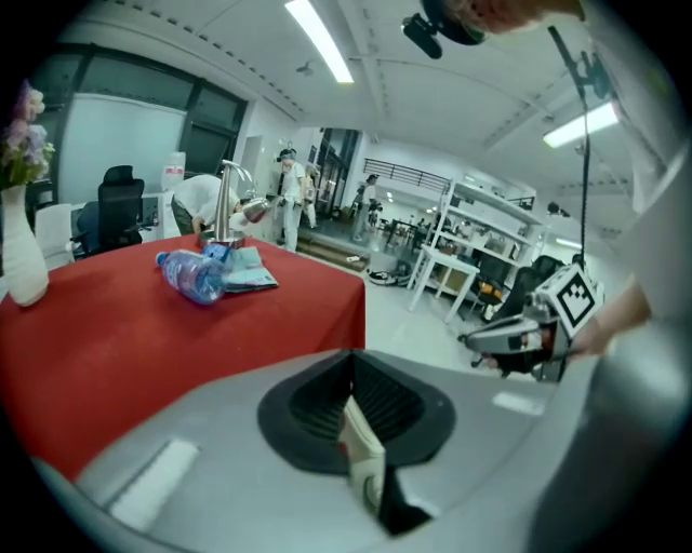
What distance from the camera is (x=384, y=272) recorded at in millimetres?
2614

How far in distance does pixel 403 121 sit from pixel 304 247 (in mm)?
3055

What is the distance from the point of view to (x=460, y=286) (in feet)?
8.078

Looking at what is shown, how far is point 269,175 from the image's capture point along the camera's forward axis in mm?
2349

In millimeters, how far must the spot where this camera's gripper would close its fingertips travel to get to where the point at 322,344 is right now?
125

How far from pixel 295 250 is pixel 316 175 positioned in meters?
2.197

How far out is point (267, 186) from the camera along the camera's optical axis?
2.413 metres

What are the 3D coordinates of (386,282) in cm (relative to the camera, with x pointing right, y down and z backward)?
(57.6, 20.2, -242.2)

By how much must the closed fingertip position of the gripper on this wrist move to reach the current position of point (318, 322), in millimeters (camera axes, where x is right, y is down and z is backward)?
(-55, 30, -135)

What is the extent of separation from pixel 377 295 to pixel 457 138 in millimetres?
3144

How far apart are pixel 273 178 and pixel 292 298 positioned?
116.05 inches

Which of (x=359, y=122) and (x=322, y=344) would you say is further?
(x=359, y=122)

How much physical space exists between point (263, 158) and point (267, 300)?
2826mm

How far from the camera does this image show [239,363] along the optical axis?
0.472ft

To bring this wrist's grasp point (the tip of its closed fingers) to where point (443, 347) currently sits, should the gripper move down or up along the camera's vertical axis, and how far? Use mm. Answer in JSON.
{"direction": "down", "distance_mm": 723}

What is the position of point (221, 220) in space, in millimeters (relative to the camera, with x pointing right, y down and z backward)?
(-373, -142, -395)

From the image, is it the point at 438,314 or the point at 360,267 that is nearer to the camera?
the point at 438,314

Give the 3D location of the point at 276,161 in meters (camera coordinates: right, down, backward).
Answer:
(-1.235, -1.845, -2.346)

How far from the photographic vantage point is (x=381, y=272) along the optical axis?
260.6 centimetres

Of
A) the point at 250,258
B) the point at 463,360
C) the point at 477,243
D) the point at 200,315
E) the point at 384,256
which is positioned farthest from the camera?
the point at 384,256

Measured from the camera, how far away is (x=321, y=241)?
10.612 ft

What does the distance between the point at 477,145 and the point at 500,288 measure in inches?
107.90

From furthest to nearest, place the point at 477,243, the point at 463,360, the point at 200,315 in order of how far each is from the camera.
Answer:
the point at 477,243 > the point at 463,360 > the point at 200,315

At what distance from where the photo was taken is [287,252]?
19.94 inches

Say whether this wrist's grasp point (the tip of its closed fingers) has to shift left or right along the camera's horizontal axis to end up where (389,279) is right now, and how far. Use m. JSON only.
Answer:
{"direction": "right", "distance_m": 0.636}

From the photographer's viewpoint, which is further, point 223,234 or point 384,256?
point 384,256

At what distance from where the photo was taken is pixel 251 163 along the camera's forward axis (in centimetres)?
205.5
